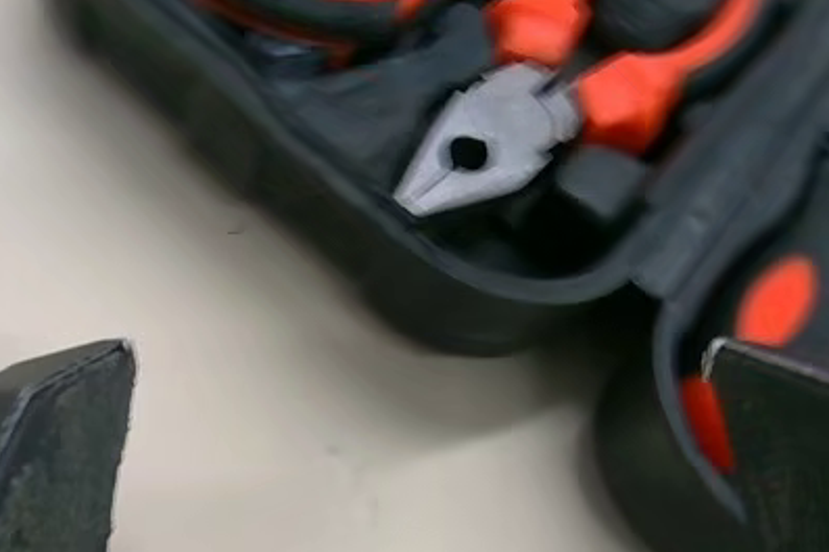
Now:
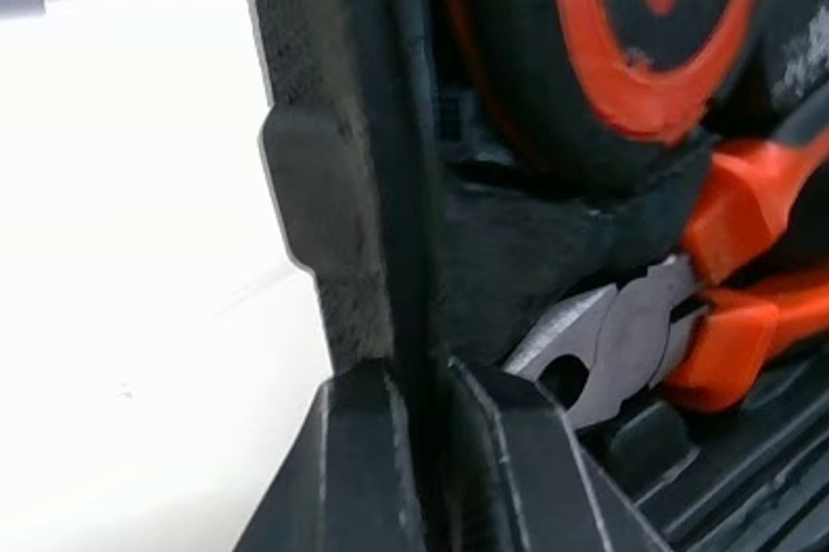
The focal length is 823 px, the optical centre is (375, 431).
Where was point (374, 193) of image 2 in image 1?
moved
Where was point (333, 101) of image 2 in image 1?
moved
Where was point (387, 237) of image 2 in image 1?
moved
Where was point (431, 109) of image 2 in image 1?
moved
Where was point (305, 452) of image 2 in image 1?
on the gripper
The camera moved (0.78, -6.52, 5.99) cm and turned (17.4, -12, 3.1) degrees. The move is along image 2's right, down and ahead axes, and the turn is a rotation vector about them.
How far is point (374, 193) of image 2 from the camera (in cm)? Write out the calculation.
Match in image 1: it moved, so can't triangulate
Depth ≈ 8.3 cm
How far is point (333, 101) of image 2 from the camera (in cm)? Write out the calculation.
Match in image 1: it moved, so can't triangulate
Depth ≈ 8.2 cm
